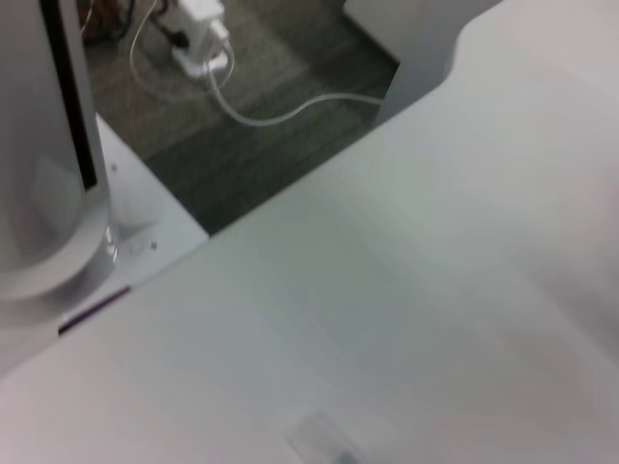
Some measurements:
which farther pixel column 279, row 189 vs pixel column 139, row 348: pixel column 279, row 189
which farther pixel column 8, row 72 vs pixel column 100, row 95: pixel column 100, row 95
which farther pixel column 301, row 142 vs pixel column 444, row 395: pixel column 301, row 142
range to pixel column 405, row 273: 11 inches
